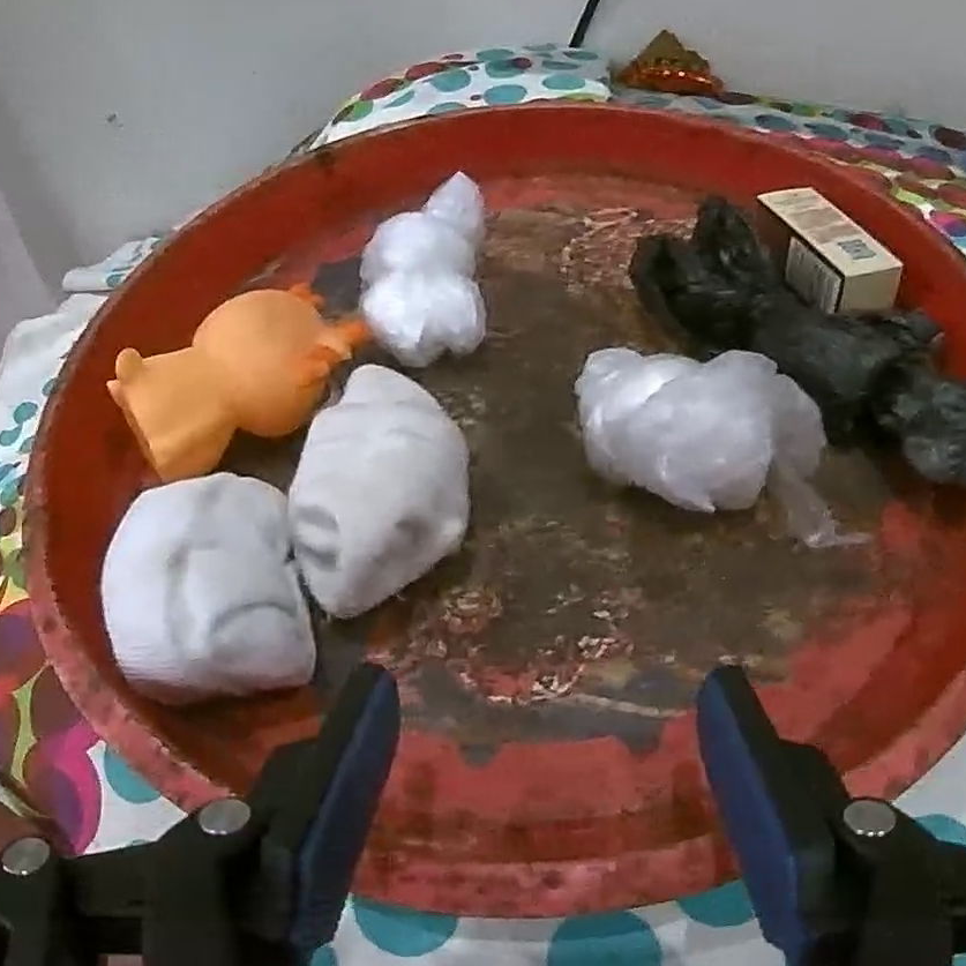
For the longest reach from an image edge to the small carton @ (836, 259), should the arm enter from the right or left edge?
Left

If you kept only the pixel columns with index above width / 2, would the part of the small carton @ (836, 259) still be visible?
Yes

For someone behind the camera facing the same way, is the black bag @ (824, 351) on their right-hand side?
Yes

